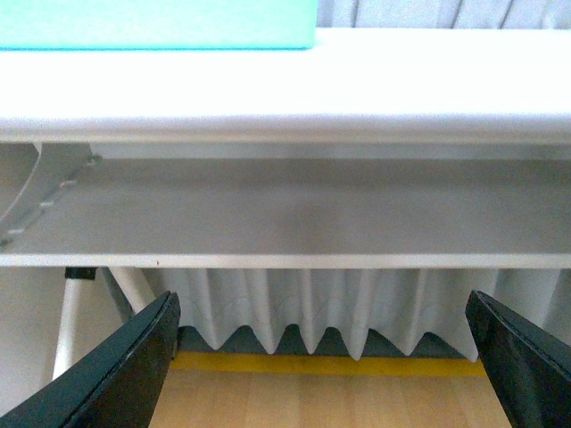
depth at point (157, 333): 8.5 centimeters
point (320, 393) camera depth: 80.6 centimeters
point (224, 379) camera distance: 83.6 centimeters
